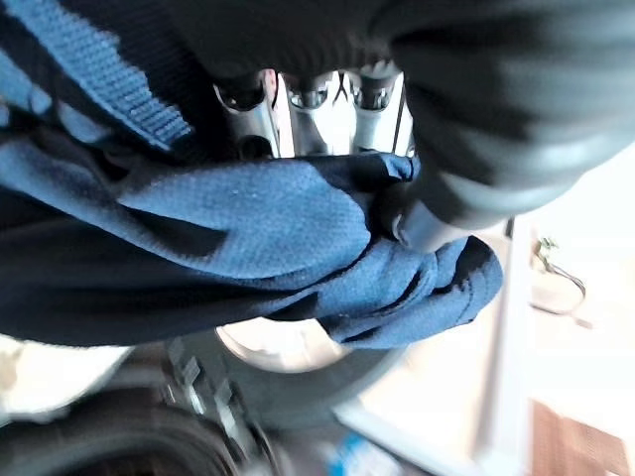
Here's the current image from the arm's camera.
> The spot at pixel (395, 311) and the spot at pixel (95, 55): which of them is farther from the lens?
The spot at pixel (395, 311).
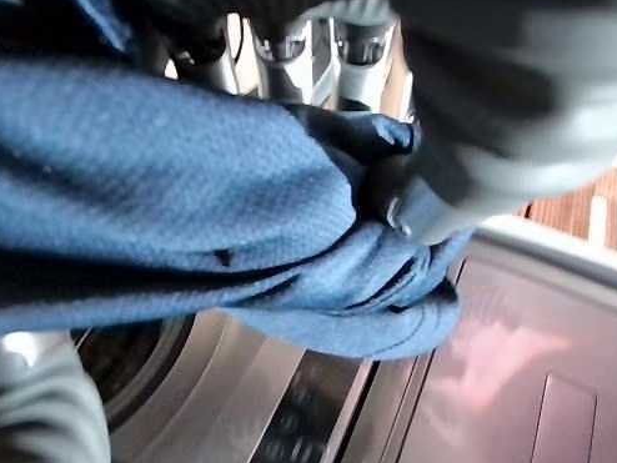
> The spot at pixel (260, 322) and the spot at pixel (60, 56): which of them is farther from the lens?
The spot at pixel (260, 322).
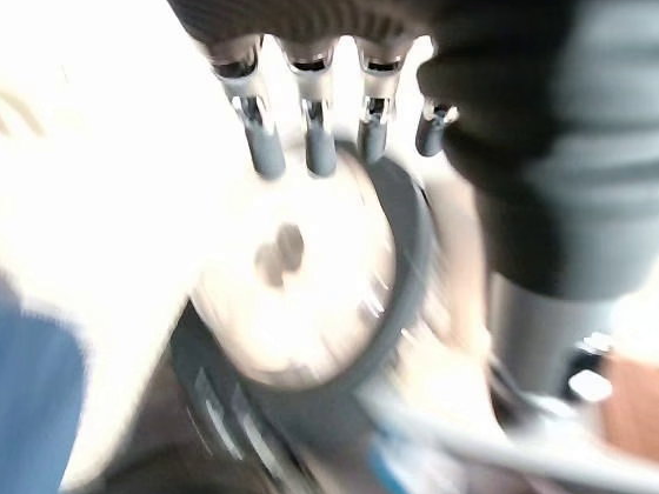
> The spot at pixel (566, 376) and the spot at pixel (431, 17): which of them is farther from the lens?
The spot at pixel (566, 376).
